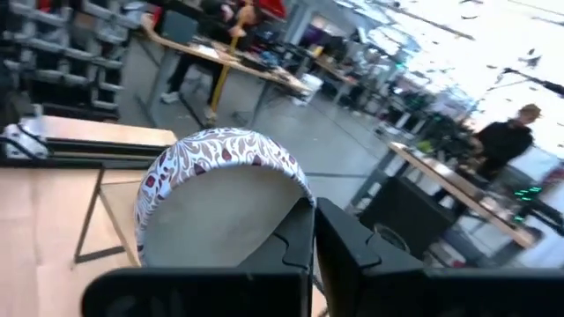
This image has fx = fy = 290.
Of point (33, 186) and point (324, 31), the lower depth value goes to point (33, 186).
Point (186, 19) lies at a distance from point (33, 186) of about 1.8 m.
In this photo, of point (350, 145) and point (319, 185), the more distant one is point (350, 145).
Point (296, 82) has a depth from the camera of 3.1 m.
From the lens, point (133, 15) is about 1.8 m away.
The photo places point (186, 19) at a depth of 1.9 m.
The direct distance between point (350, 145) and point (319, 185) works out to 2.1 m.
